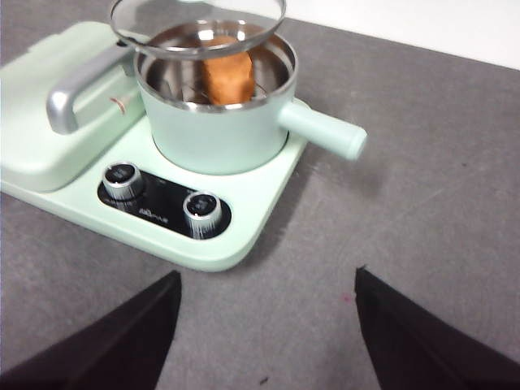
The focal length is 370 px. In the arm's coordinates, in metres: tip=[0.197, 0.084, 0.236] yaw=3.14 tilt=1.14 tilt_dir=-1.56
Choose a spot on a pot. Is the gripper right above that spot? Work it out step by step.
Pot: at (219, 134)
Spot straight below the gripper: below the picture
Error right in the picture ≈ -0.044 m
Error up in the picture ≈ 0.203 m
Picture right, in the arm's axes = (cos(yaw), sin(yaw)) = (cos(3.14), sin(3.14)) = (-1.000, 0.002)
Picture up, in the arm's axes = (-sin(yaw), cos(yaw)) = (-0.002, -1.000)
Move = error right × picture right + error up × picture up = -0.044 × (-1.000, 0.002) + 0.203 × (-0.002, -1.000) = (0.044, -0.203) m
Goal = tip + move = (0.197, 0.084) + (0.044, -0.203) = (0.241, -0.119) m
Length of the move = √(0.044² + (-0.203)²) = 0.208 m
Lined up (within 0.02 m)? 0.208 ≥ 0.02, so no
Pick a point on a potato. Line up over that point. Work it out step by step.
Potato: at (226, 78)
Spot straight below the gripper: below the picture
Error right in the picture ≈ -0.040 m
Error up in the picture ≈ 0.259 m
Picture right, in the arm's axes = (cos(yaw), sin(yaw)) = (cos(3.14), sin(3.14)) = (-1.000, 0.002)
Picture up, in the arm's axes = (-sin(yaw), cos(yaw)) = (-0.002, -1.000)
Move = error right × picture right + error up × picture up = -0.040 × (-1.000, 0.002) + 0.259 × (-0.002, -1.000) = (0.039, -0.259) m
Goal = tip + move = (0.197, 0.084) + (0.039, -0.259) = (0.236, -0.175) m
Length of the move = √(0.039² + (-0.259)²) = 0.262 m
Lined up already (within 0.02 m)? 0.262 ≥ 0.02, so no
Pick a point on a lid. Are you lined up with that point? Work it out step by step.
Lid: at (198, 20)
Spot straight below the gripper: below the picture
Error right in the picture ≈ -0.076 m
Error up in the picture ≈ 0.346 m
Picture right, in the arm's axes = (cos(yaw), sin(yaw)) = (cos(3.14), sin(3.14)) = (-1.000, 0.002)
Picture up, in the arm's axes = (-sin(yaw), cos(yaw)) = (-0.002, -1.000)
Move = error right × picture right + error up × picture up = -0.076 × (-1.000, 0.002) + 0.346 × (-0.002, -1.000) = (0.075, -0.346) m
Goal = tip + move = (0.197, 0.084) + (0.075, -0.346) = (0.272, -0.262) m
Length of the move = √(0.075² + (-0.346)²) = 0.354 m
Lined up (within 0.02 m)? 0.354 ≥ 0.02, so no
